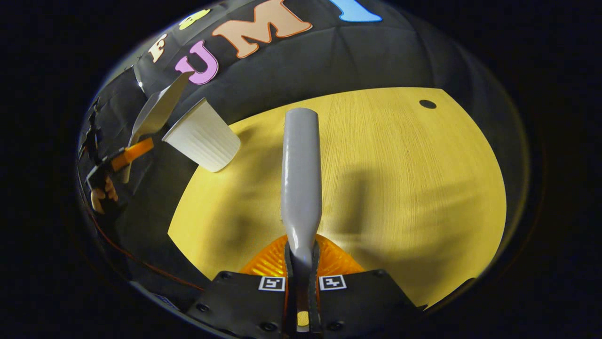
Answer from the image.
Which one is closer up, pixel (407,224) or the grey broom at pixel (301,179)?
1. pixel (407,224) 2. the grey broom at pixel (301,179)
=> 2
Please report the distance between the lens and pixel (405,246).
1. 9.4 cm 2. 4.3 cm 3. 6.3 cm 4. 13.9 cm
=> 4
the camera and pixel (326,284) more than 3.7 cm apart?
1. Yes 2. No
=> 1
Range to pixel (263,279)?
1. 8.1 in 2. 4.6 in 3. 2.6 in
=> 3
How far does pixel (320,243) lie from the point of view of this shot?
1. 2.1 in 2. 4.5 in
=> 2
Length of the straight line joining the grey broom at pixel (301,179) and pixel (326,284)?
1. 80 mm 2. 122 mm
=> 1
